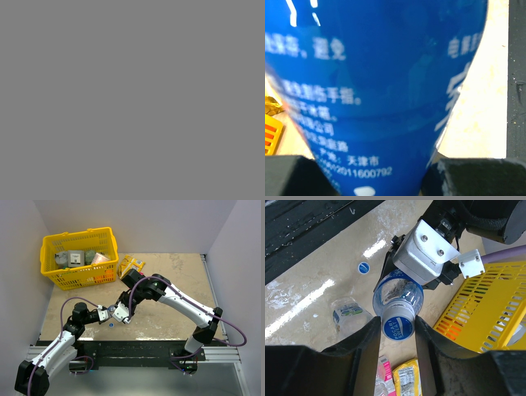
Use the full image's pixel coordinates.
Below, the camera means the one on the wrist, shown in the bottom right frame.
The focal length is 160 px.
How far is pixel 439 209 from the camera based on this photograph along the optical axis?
20.8 centimetres

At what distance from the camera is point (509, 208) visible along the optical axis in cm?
15.5

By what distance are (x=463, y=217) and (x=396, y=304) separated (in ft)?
0.46

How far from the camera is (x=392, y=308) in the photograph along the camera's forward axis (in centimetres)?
14.4

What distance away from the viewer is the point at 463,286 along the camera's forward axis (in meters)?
0.58

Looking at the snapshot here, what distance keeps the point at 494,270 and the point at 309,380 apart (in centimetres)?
59.7

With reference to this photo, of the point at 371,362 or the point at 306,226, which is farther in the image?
the point at 306,226

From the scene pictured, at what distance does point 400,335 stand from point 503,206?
0.16 m

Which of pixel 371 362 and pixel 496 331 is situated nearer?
pixel 371 362

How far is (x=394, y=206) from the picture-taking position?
0.40 meters

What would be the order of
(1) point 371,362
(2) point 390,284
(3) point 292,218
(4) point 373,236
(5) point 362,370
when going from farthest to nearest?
(4) point 373,236
(3) point 292,218
(2) point 390,284
(1) point 371,362
(5) point 362,370

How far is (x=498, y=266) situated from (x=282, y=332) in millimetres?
627

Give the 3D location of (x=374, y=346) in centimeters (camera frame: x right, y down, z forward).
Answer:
(-1.7, 3.1, 10.9)

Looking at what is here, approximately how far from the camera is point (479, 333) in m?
0.43

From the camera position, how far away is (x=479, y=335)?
42.5cm

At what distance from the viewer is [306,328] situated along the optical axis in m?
0.36

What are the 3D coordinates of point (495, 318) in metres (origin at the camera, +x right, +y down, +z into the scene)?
(0.254, 0.049, 0.419)

